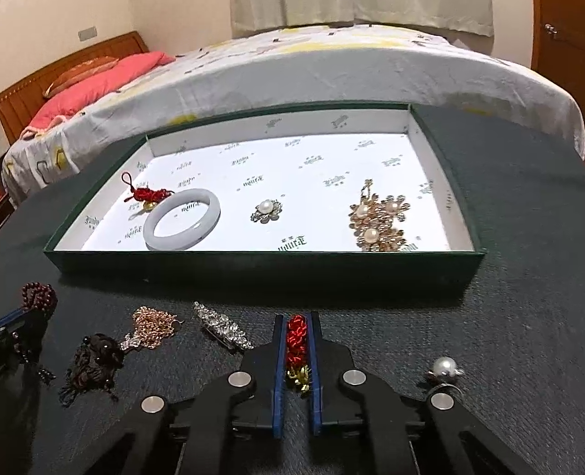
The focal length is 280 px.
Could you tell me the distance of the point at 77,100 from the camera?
84.9 centimetres

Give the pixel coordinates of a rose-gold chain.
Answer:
(152, 327)

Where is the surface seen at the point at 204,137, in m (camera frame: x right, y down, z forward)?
(-0.107, -0.123, 0.317)

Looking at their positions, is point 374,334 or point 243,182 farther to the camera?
point 243,182

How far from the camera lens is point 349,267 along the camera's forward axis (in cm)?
13.1

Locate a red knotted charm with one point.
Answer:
(297, 346)

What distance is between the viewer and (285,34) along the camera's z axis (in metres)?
1.105

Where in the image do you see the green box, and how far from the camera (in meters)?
(266, 268), 0.140 meters

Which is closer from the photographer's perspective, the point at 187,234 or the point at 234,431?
the point at 234,431

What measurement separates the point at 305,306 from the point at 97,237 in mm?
223

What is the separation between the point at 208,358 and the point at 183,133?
11.05 inches

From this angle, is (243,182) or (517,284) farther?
(243,182)

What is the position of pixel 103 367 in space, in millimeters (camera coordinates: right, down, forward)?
(-116, 76, 129)

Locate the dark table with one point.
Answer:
[546,268]

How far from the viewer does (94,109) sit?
61.7 cm

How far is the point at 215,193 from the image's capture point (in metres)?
0.243

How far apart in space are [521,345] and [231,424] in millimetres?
146

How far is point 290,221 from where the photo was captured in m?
0.199

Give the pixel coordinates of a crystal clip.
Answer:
[222,327]

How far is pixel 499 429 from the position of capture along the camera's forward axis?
8.0 centimetres

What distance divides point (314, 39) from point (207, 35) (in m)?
1.445

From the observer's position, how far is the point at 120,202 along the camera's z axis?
0.274 metres

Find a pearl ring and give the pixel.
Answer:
(443, 369)
